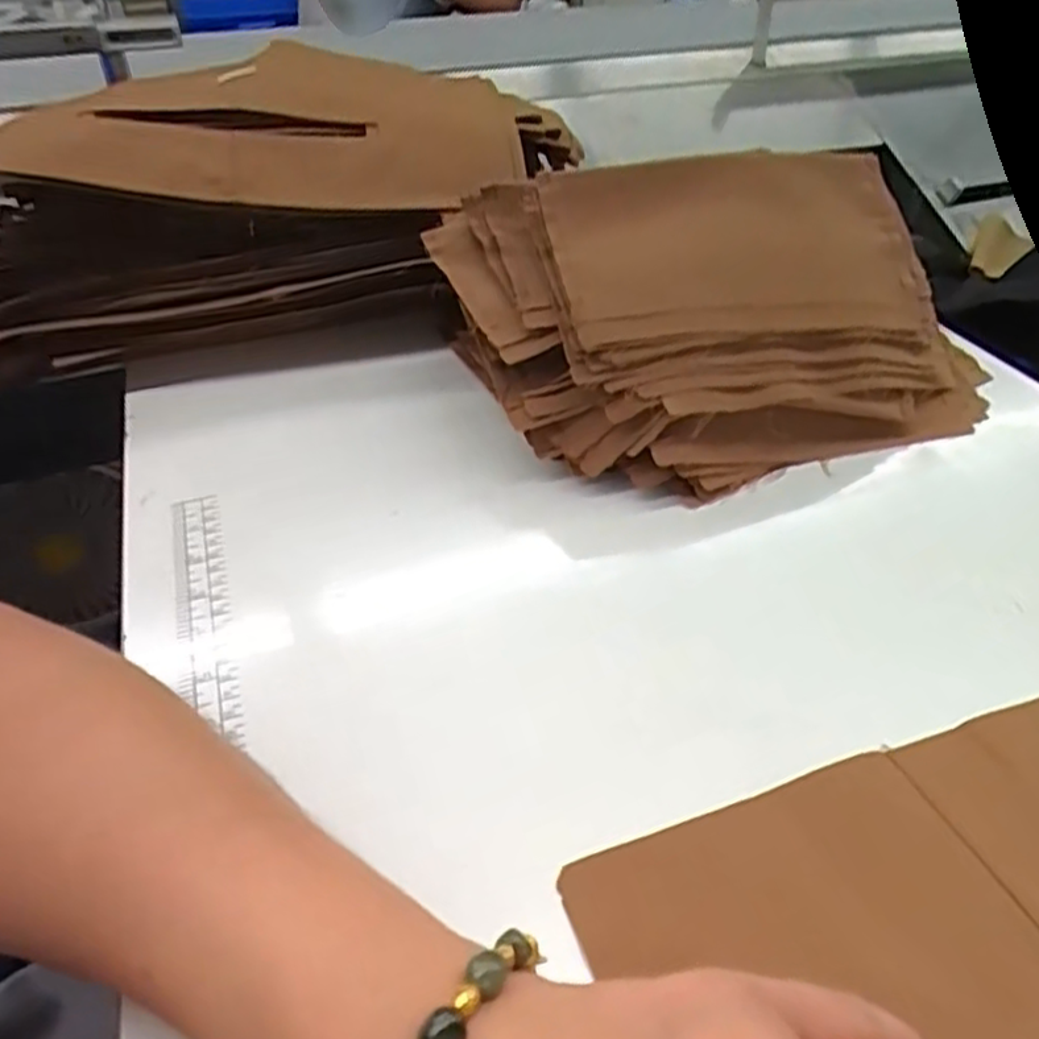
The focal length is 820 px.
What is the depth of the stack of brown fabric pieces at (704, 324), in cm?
46.9
